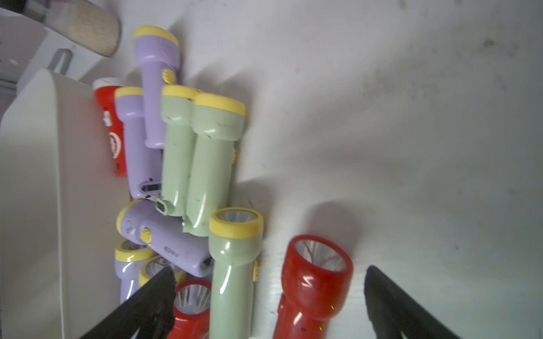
Getting the TCP in line with the red flashlight seen at [300, 317] takes 0.8 inches right and 1.9 inches down.
The distance from the camera to the red flashlight seen at [300, 317] is 4.8 inches.
